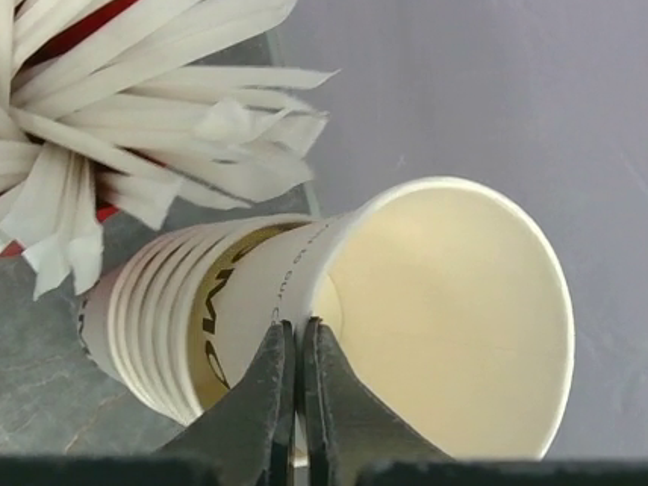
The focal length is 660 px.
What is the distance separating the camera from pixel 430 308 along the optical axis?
20.3 cm

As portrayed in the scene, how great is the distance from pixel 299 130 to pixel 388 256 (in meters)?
0.05

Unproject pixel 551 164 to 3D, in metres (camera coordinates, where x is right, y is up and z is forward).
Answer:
(0.122, 0.042, 0.354)

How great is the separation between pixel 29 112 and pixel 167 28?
0.08 metres

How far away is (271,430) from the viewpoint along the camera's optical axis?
8.6cm

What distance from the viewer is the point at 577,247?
0.35 metres

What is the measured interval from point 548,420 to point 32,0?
230 mm

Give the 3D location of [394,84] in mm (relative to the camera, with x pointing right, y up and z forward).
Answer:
(46, 103, 430)

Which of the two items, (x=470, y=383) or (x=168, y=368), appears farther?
(x=168, y=368)

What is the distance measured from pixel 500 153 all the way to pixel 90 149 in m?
0.23

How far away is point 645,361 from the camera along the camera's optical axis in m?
0.34

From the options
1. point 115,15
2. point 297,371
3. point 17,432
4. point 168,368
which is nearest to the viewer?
point 297,371

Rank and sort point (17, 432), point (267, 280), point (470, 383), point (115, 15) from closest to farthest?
point (267, 280) < point (470, 383) < point (115, 15) < point (17, 432)

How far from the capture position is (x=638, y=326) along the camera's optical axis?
33.8 cm

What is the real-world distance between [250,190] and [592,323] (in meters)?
0.24

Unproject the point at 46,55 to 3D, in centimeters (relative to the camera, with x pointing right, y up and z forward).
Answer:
(-12.1, 8.1, 28.3)

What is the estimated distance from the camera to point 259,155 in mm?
195

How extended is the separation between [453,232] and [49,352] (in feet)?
0.89

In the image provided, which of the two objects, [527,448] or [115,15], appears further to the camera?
[115,15]

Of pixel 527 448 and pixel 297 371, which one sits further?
pixel 527 448

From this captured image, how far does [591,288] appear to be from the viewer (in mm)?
354

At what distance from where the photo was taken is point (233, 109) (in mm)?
183

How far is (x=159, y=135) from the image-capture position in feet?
0.68
